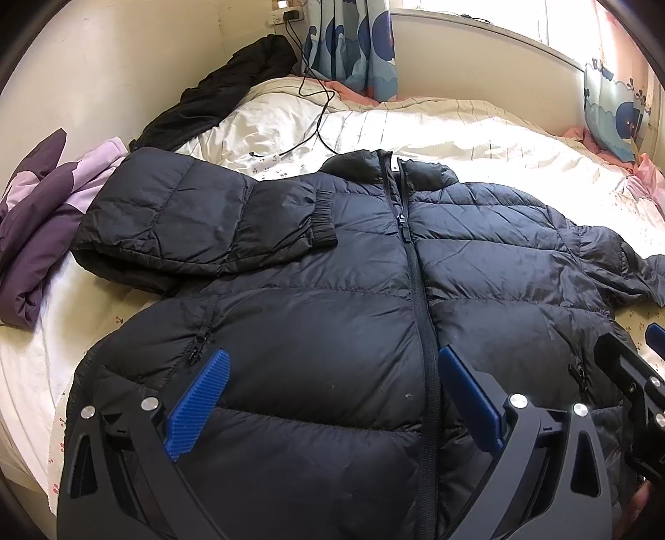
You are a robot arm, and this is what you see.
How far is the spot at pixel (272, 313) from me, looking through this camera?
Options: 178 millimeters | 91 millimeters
178 millimeters
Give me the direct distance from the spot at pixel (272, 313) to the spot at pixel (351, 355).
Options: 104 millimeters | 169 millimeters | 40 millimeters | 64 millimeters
64 millimeters
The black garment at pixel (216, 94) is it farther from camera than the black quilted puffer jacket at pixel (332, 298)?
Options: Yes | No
Yes
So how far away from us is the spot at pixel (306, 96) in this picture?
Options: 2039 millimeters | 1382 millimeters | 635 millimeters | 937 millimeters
635 millimeters
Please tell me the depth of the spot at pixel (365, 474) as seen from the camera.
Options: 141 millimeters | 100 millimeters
100 millimeters
